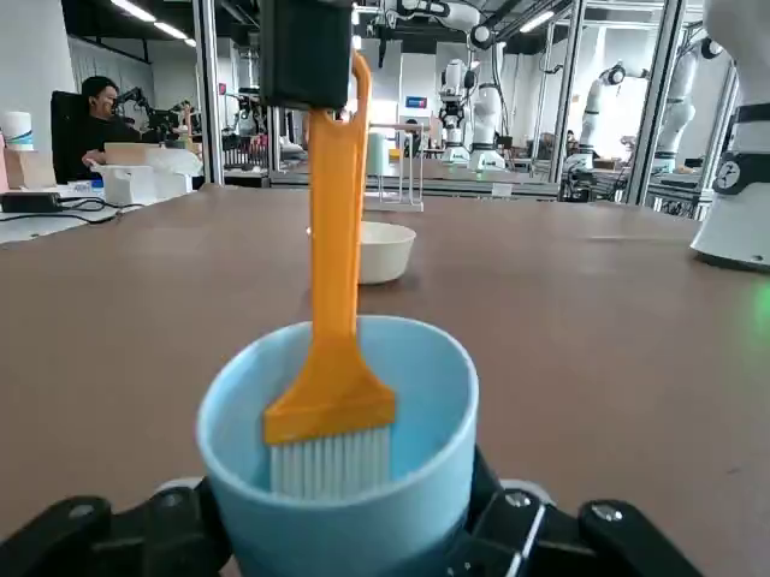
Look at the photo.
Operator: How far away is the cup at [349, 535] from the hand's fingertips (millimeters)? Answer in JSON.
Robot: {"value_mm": 68}
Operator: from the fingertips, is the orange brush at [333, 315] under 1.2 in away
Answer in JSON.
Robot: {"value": false}
